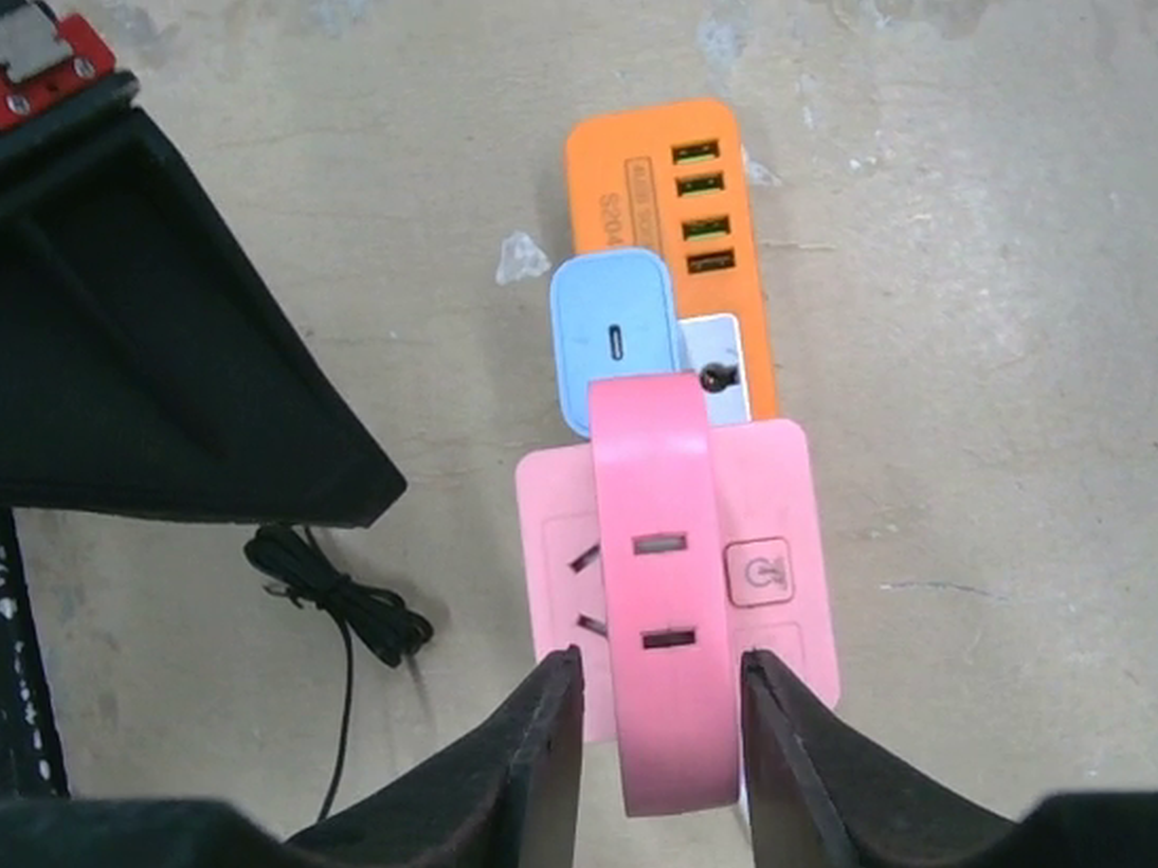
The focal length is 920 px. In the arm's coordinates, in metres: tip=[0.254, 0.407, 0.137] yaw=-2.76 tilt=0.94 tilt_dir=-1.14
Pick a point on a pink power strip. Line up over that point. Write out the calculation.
Pink power strip: pixel (771, 595)
Where the gripper would land: (662, 671)
Error right in the picture ≈ 0.018 m
Error up in the picture ≈ 0.012 m
Picture right, in the arm's axes = (cos(yaw), sin(yaw)) = (cos(-2.76), sin(-2.76)) = (-0.928, -0.372)
Picture up, in the arm's axes = (-sin(yaw), cos(yaw)) = (0.372, -0.928)
Move = error right · picture right + error up · picture up = 0.018 · (-0.928, -0.372) + 0.012 · (0.372, -0.928) = (-0.012, -0.018) m
Target = tip + move = (0.254, 0.407) + (-0.012, -0.018) = (0.242, 0.389) m
Length of the move = √((-0.012)² + (-0.018)²) = 0.022 m
Lined up already (within 0.02 m)? 0.022 ≥ 0.02, so no
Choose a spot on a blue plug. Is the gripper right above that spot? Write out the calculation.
Blue plug: pixel (614, 331)
Where the gripper would land: (662, 671)
Error right in the picture ≈ -0.014 m
Error up in the picture ≈ 0.072 m
Picture right, in the arm's axes = (cos(yaw), sin(yaw)) = (cos(-2.76), sin(-2.76)) = (-0.928, -0.372)
Picture up, in the arm's axes = (-sin(yaw), cos(yaw)) = (0.372, -0.928)
Move = error right · picture right + error up · picture up = -0.014 · (-0.928, -0.372) + 0.072 · (0.372, -0.928) = (0.040, -0.062) m
Target = tip + move = (0.254, 0.407) + (0.040, -0.062) = (0.294, 0.345) m
Length of the move = √(0.040² + (-0.062)²) = 0.074 m
Lined up (within 0.02 m)? 0.074 ≥ 0.02, so no
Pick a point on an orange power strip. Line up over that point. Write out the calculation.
Orange power strip: pixel (659, 189)
Where the gripper would land: (662, 671)
Error right in the picture ≈ -0.007 m
Error up in the picture ≈ 0.125 m
Picture right, in the arm's axes = (cos(yaw), sin(yaw)) = (cos(-2.76), sin(-2.76)) = (-0.928, -0.372)
Picture up, in the arm's axes = (-sin(yaw), cos(yaw)) = (0.372, -0.928)
Move = error right · picture right + error up · picture up = -0.007 · (-0.928, -0.372) + 0.125 · (0.372, -0.928) = (0.053, -0.113) m
Target = tip + move = (0.254, 0.407) + (0.053, -0.113) = (0.307, 0.294) m
Length of the move = √(0.053² + (-0.113)²) = 0.125 m
Lined up already (within 0.02 m)? 0.125 ≥ 0.02, so no
